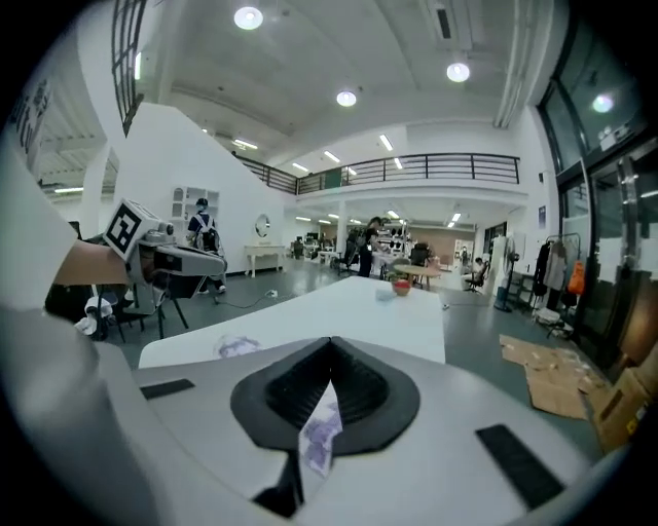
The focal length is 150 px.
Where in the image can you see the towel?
(242, 346)

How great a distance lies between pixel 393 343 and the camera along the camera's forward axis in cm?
39.6

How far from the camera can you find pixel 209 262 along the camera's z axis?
0.685ft
